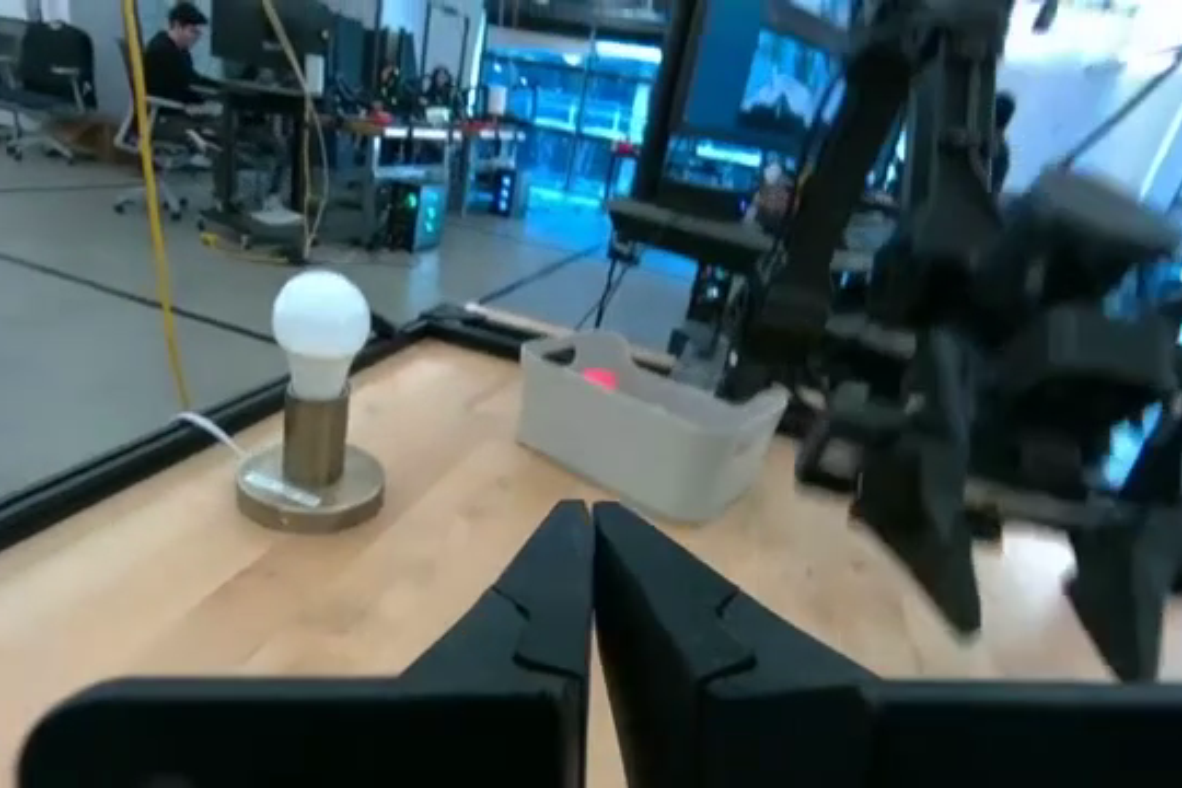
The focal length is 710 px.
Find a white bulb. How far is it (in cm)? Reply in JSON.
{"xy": [322, 307], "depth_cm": 41.8}
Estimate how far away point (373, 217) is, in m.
4.864
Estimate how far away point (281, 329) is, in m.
0.422
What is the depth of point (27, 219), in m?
4.217
